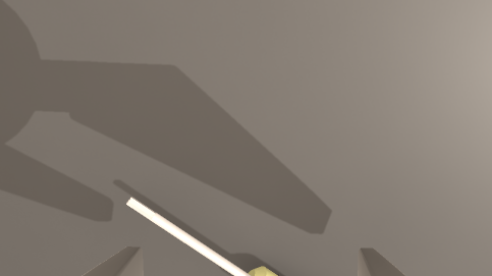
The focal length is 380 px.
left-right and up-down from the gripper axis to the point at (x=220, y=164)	left by 11 millimetres / up by 31 millimetres
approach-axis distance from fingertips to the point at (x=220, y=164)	9 millimetres
